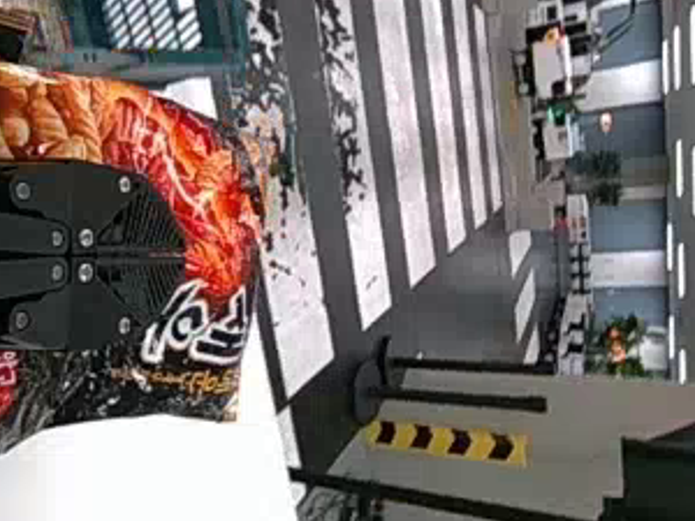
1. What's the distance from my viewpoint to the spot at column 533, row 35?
8.02 m.
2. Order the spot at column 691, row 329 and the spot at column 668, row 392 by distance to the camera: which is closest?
The spot at column 668, row 392.
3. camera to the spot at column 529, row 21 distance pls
7.99 m.
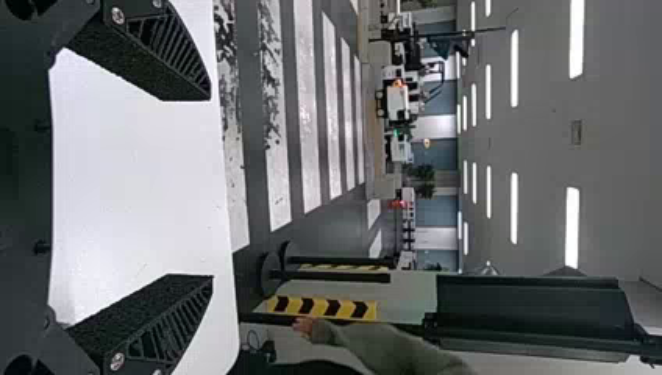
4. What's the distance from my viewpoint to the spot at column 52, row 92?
0.35 m.
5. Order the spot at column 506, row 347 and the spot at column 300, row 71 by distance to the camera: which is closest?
The spot at column 506, row 347.
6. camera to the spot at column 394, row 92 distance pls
7.10 m.
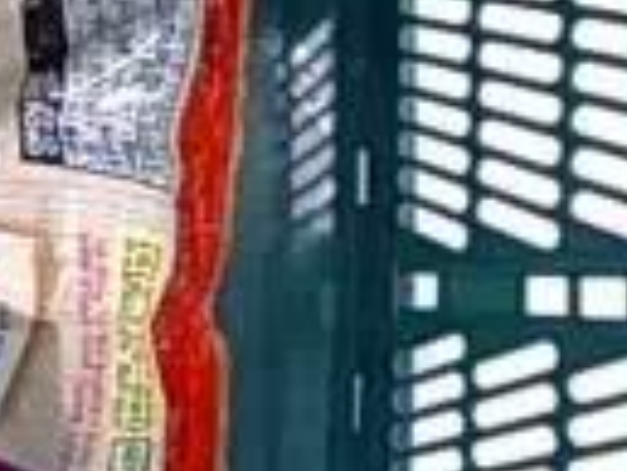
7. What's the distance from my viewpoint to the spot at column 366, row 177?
0.28 m.
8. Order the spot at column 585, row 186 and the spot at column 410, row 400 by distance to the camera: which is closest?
The spot at column 585, row 186.
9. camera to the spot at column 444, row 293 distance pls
0.27 m.
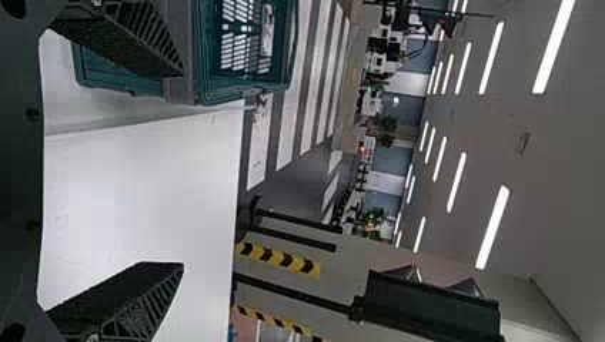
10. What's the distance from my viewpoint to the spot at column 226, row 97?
0.37 m.
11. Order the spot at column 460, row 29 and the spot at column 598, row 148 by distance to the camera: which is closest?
The spot at column 598, row 148.
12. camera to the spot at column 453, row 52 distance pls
9.65 m.
